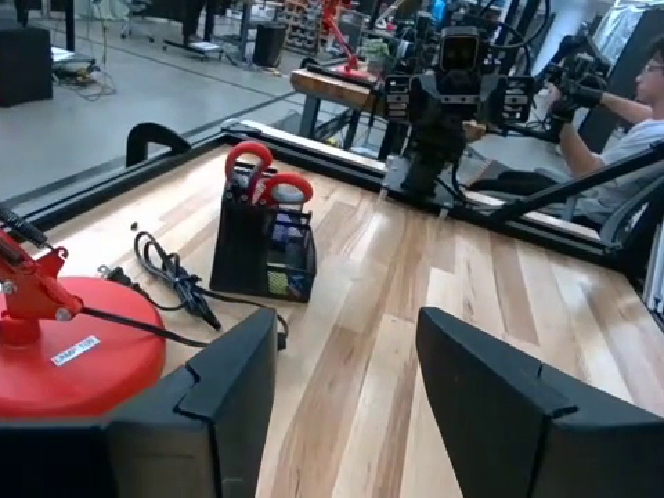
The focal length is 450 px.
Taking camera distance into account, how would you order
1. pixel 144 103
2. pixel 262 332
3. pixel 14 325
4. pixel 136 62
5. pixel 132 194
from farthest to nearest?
1. pixel 136 62
2. pixel 144 103
3. pixel 132 194
4. pixel 14 325
5. pixel 262 332

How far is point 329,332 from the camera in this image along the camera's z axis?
0.44 metres

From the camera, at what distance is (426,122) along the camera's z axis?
70.6cm

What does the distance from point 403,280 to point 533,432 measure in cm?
49.7

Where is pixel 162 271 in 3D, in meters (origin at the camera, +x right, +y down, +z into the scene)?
(-0.168, 0.023, 0.437)

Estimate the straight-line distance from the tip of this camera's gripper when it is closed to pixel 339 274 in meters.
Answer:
0.42

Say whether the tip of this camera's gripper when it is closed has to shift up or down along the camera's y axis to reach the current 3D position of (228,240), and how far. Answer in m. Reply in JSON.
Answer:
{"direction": "up", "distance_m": 0.028}

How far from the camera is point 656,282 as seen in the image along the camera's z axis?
26.37 inches

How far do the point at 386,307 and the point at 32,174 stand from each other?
2.36 m

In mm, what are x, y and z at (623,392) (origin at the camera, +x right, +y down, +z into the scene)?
(300, 148, 470)

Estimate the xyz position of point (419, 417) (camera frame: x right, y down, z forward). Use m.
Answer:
(0.072, 0.139, 0.371)

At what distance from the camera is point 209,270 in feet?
1.55

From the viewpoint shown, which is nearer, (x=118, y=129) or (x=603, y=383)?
(x=603, y=383)

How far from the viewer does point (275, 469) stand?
0.979ft

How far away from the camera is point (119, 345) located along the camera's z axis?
1.047 ft

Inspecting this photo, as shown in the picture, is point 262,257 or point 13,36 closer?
point 262,257

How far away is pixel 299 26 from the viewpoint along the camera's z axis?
17.646ft

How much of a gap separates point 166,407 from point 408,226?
663 mm

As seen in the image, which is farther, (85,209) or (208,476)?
(85,209)

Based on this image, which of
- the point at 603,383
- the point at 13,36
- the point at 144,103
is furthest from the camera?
the point at 144,103

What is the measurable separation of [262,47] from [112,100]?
2.40 metres

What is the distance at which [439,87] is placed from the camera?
2.034ft

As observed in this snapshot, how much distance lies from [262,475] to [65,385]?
142 mm

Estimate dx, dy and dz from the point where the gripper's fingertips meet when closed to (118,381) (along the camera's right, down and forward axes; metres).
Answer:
(-0.150, 0.069, 0.185)

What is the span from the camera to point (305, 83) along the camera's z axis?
170.0 centimetres

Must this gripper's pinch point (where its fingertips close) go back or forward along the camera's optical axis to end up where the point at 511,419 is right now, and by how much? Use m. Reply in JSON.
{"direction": "back", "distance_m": 0.042}

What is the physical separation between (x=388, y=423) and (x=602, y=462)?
12.90 inches
